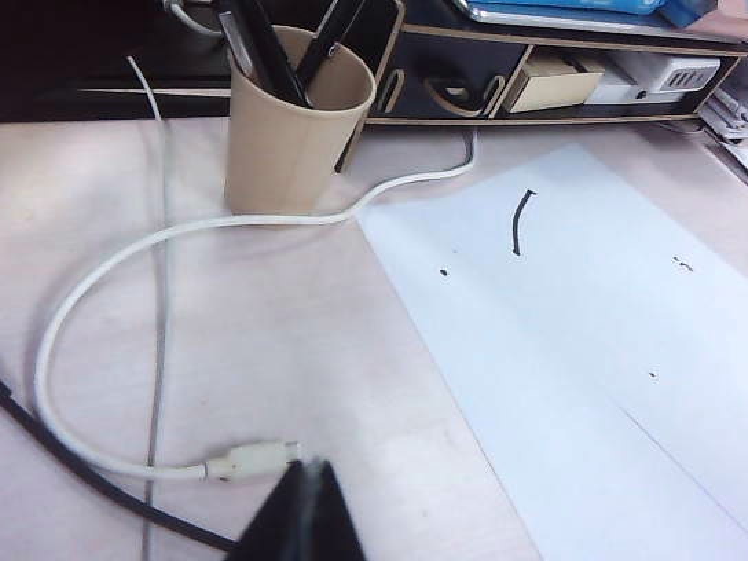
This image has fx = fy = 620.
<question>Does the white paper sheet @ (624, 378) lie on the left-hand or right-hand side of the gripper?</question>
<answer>I'd say right.</answer>
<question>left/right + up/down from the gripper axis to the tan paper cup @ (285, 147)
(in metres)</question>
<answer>In gripper coordinates, pointing the fingers straight at the tan paper cup @ (285, 147) calls for a shift of 0.038 m left and 0.034 m down.</answer>
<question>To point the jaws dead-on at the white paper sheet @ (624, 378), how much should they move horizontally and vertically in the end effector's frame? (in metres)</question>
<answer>The gripper should go 0.154 m right and 0.175 m down.</answer>
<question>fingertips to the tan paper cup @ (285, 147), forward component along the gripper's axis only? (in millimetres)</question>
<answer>I'd say 228 mm.</answer>
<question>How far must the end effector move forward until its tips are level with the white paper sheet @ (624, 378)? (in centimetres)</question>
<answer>About 21.8 cm.</answer>
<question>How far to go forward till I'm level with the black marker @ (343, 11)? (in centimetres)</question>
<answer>Around 27.7 cm to go.</answer>
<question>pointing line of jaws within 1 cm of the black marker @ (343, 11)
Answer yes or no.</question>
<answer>No</answer>
